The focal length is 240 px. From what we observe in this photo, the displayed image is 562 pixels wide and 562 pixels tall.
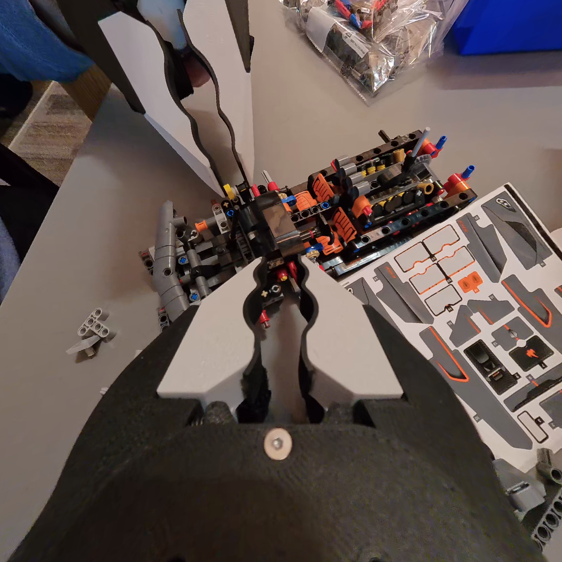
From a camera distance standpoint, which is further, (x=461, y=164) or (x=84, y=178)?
(x=84, y=178)

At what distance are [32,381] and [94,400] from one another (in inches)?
2.15

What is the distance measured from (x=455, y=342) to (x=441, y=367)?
0.020m

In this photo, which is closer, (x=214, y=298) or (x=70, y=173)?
(x=214, y=298)

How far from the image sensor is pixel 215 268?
0.178m

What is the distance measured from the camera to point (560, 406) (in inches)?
5.66

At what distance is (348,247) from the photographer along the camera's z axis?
0.173 meters

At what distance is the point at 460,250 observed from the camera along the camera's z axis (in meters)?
0.172

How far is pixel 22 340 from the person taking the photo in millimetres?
187

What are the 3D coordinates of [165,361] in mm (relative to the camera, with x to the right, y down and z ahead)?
(-35, 24, 71)

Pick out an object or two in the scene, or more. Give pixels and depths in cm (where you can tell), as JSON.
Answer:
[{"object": "blue box", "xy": [510, 24], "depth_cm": 22.6}, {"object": "red pin", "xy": [264, 318]}]

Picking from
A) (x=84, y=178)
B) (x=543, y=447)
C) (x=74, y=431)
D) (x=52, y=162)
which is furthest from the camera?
(x=52, y=162)

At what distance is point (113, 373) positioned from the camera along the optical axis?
174 millimetres

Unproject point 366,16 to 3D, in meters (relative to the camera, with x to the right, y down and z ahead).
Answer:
(0.090, -0.277, 0.246)

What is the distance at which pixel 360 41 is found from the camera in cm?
24.0

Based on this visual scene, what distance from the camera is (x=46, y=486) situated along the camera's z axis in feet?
0.501

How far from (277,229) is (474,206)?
14.8 cm

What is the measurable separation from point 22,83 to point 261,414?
46.0 cm
